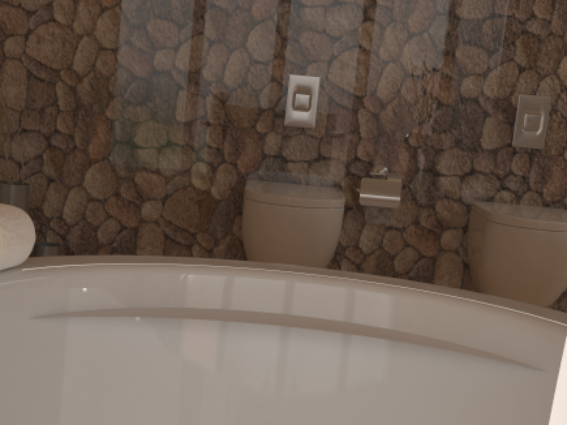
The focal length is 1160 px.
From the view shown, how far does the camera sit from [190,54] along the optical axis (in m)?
4.54

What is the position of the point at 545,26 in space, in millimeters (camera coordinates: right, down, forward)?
(985, -699, 4549)

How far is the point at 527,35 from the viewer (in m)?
4.55

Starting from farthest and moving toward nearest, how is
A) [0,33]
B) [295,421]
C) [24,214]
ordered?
[0,33]
[295,421]
[24,214]

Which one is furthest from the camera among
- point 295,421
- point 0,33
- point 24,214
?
point 0,33

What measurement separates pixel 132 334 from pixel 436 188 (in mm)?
3284

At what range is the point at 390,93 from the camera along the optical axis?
15.0 ft

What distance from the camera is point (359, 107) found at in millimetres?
4578

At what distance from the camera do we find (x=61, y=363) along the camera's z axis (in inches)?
54.0

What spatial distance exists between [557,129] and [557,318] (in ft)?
10.9

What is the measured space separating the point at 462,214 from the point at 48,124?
5.48 feet

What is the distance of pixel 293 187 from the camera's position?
14.7ft

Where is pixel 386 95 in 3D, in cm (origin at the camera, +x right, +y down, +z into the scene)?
(39, -45, 457)

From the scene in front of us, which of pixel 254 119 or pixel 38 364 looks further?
pixel 254 119

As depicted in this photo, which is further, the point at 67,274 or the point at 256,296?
the point at 256,296

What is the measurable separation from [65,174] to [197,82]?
25.2 inches

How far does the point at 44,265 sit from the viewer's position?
1.38 metres

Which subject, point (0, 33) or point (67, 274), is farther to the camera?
point (0, 33)

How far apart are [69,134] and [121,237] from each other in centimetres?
46

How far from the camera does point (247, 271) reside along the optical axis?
149 centimetres

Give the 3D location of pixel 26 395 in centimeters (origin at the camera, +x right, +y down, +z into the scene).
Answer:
(-30, 22, 133)

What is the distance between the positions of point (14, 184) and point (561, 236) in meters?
1.99

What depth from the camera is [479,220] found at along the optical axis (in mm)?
4418
